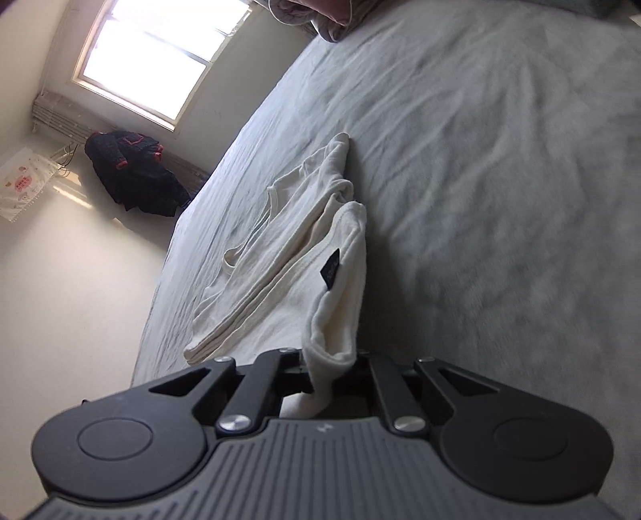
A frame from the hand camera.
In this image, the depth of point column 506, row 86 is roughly 6.0 in.
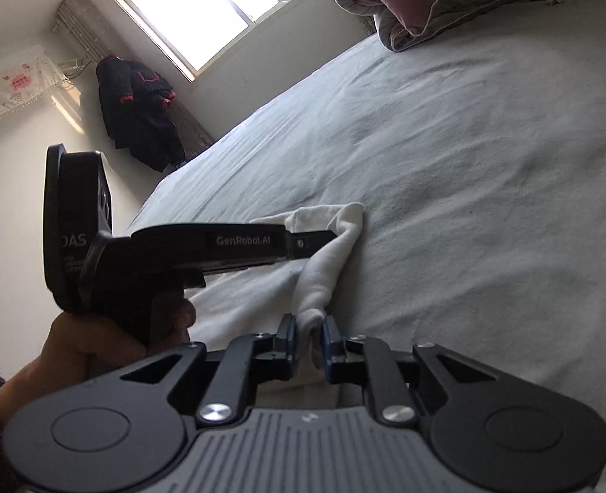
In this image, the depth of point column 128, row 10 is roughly 70.1 in.
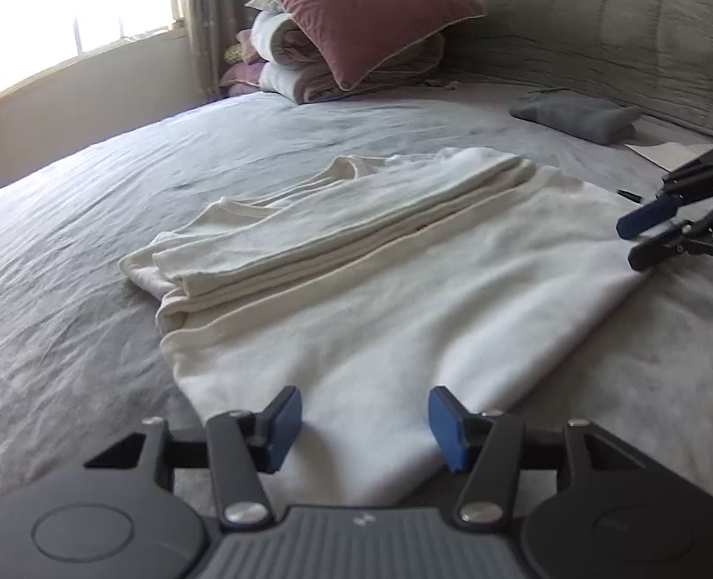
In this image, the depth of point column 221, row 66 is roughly 78.2 in.
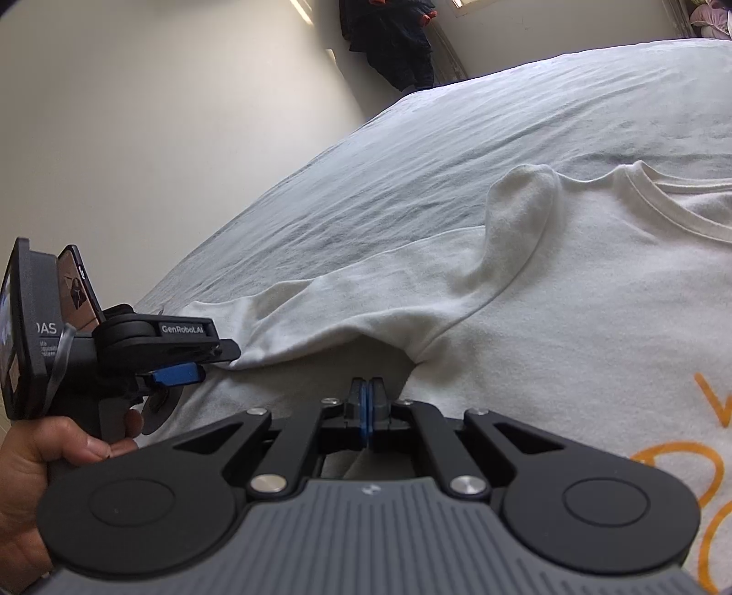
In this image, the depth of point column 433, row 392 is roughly 5.5 in.
